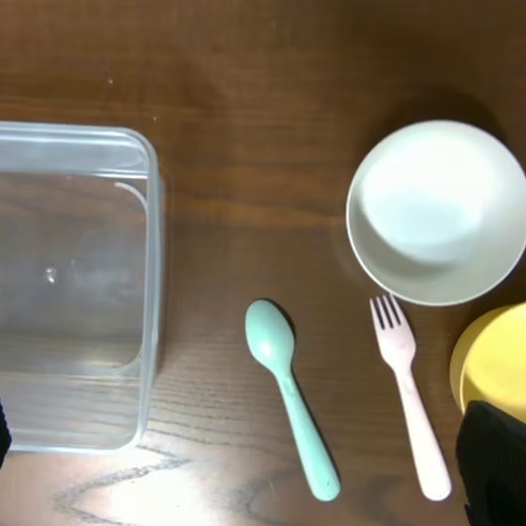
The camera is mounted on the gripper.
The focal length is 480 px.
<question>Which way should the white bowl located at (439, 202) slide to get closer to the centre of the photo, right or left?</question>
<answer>Left.</answer>
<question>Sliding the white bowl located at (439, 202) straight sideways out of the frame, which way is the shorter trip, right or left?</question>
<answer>Right.</answer>
